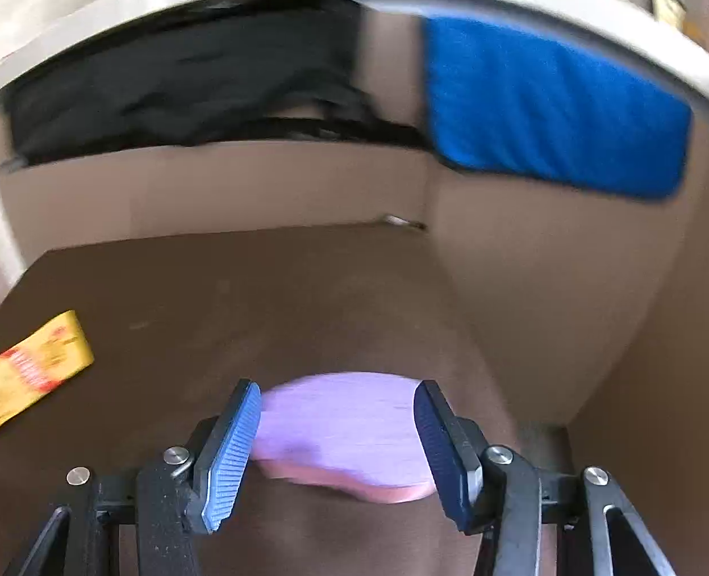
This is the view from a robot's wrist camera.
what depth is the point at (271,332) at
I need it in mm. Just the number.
261
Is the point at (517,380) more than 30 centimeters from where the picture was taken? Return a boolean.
true
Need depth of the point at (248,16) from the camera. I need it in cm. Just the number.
28.2
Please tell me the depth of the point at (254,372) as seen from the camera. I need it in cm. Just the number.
23.0
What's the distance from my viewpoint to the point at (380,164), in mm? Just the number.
375
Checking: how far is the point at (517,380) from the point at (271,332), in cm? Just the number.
43.8
